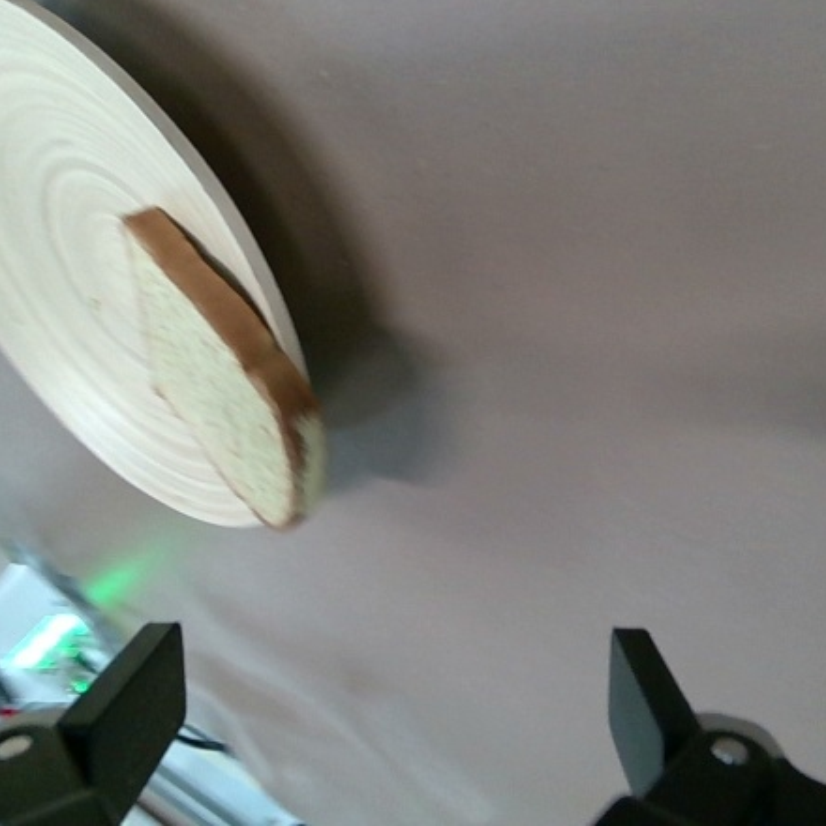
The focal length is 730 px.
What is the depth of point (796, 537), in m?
0.262
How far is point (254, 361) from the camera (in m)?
0.287
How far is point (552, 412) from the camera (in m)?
0.294
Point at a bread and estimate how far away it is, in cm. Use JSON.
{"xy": [224, 374], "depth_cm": 30.7}
